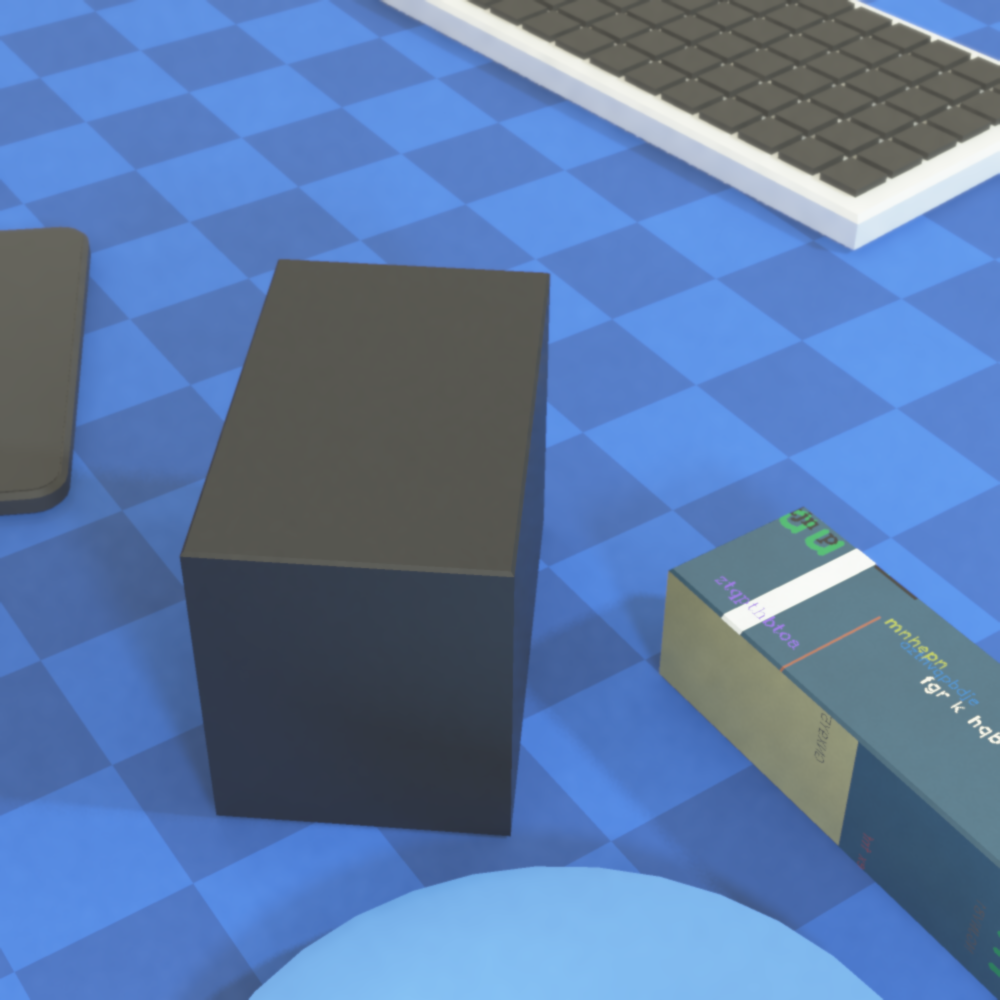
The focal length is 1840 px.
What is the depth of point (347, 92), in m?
0.701
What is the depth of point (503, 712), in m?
0.395
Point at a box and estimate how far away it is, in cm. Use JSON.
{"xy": [374, 548], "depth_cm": 37.5}
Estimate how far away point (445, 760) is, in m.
0.407
